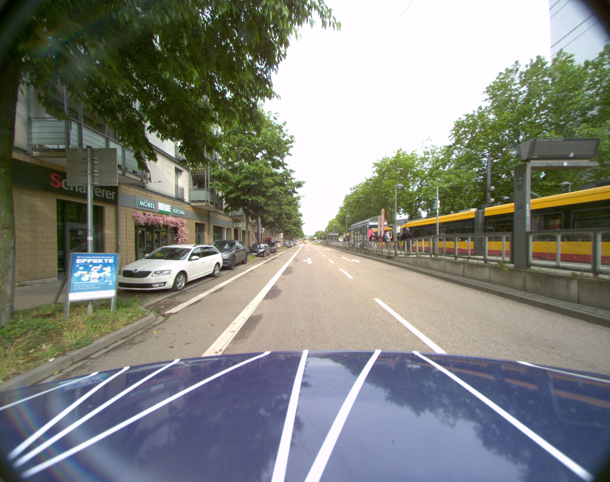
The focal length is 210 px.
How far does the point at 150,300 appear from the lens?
6.35 metres

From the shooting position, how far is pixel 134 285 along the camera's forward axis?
238 inches

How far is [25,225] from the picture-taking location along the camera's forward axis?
22.5ft

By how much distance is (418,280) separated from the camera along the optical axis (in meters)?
8.13

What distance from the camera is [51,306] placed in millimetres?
5382

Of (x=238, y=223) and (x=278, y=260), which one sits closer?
(x=278, y=260)

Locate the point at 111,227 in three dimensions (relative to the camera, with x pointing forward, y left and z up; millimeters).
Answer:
(9828, 8931, 713)

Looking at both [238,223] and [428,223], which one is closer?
[428,223]

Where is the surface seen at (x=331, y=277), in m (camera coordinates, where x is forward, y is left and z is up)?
(9.46, -1.13, -1.50)

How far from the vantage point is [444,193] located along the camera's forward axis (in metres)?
27.0

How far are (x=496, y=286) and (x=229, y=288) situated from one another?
27.5 feet

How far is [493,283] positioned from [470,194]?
94.5 feet

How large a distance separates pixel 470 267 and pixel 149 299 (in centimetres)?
1007

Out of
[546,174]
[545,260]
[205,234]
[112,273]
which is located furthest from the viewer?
[205,234]

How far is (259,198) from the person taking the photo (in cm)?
1613

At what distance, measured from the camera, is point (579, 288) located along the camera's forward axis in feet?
13.4

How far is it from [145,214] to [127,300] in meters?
7.74

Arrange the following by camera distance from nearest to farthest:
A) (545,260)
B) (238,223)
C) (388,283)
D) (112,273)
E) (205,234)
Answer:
(112,273) → (388,283) → (545,260) → (205,234) → (238,223)

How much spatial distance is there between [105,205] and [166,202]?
14.3ft

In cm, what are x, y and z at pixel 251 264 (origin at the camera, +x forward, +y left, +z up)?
(1580, 400, -156)

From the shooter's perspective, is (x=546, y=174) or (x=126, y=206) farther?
(x=126, y=206)

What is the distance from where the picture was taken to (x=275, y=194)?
1629 centimetres

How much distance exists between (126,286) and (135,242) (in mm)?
7221
